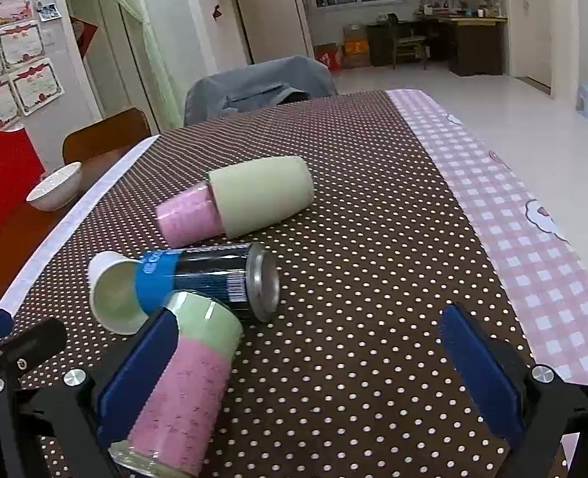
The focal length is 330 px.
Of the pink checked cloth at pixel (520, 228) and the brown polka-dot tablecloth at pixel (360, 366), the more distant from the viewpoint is the pink checked cloth.
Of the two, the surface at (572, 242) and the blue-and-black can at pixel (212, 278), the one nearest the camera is the blue-and-black can at pixel (212, 278).
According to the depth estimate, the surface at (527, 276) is 9 inches from the camera.
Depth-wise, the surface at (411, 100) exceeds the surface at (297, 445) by 17 inches.
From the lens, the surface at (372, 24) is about 150 inches away.
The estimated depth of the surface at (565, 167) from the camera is 56 inches.
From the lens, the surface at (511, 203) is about 12 inches away.
